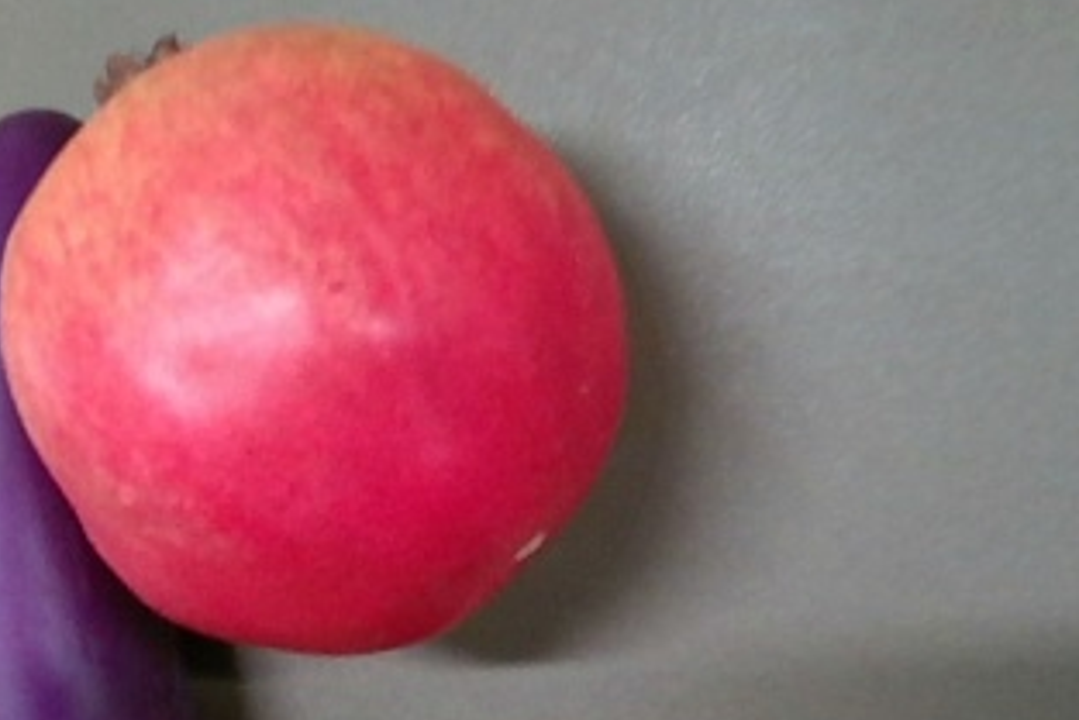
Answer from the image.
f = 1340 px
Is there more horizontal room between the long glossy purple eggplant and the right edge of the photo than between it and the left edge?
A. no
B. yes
B. yes
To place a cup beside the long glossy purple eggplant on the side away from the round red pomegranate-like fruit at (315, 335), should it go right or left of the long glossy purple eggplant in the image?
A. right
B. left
B. left
